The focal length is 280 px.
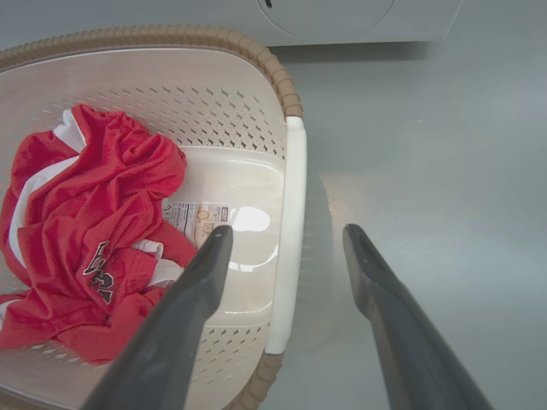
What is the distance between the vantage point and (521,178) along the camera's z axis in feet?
0.761

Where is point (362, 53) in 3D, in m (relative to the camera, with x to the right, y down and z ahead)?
(0.091, -0.155, 0.293)

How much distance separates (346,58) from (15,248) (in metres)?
0.345

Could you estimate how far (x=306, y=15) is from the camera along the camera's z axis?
0.252 meters

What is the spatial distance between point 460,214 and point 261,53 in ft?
0.698

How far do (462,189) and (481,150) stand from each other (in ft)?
0.134

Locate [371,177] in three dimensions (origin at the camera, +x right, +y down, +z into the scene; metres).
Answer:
(0.095, -0.027, 0.269)

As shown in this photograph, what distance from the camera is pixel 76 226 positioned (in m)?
0.223

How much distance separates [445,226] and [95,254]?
29.3 cm

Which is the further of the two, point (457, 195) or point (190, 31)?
point (457, 195)

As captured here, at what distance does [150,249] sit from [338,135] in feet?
0.670

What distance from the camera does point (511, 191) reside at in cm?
23.2

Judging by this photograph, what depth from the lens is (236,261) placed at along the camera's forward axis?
0.281 metres

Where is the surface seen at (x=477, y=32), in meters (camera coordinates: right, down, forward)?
(0.198, -0.169, 0.264)

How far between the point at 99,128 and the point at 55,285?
0.135 metres

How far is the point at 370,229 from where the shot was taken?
0.853 ft

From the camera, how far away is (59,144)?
260 millimetres

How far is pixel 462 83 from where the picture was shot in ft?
0.853

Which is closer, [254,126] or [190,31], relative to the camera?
[190,31]

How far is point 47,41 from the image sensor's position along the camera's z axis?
0.208 metres

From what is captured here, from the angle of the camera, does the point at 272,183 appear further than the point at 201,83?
Yes
